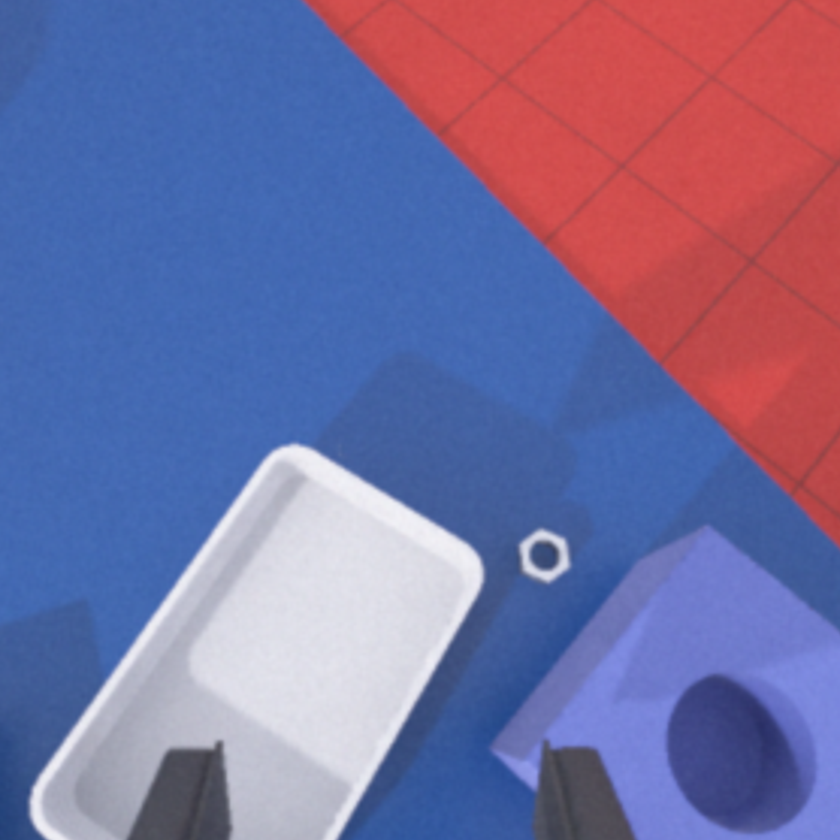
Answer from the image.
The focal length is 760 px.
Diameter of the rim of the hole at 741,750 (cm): 2.4
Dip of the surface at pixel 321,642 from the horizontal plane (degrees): 0
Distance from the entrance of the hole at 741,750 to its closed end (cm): 1.8
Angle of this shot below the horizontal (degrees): 69
